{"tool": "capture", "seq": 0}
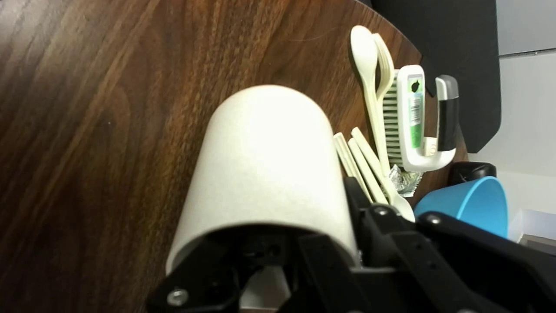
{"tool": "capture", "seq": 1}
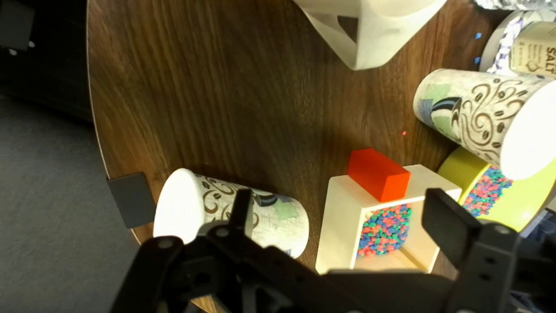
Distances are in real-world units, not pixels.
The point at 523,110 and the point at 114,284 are 1059 millimetres apart.
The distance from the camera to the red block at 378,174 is 311 millimetres.
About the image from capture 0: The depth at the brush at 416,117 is 321 millimetres.
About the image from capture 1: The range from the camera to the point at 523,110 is 242 millimetres.
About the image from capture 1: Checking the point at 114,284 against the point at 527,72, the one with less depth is the point at 527,72.
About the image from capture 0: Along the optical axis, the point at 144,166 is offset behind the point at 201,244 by 82 millimetres.
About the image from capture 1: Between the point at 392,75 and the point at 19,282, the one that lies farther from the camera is the point at 19,282.
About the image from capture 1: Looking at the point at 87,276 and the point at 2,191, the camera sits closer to the point at 2,191.
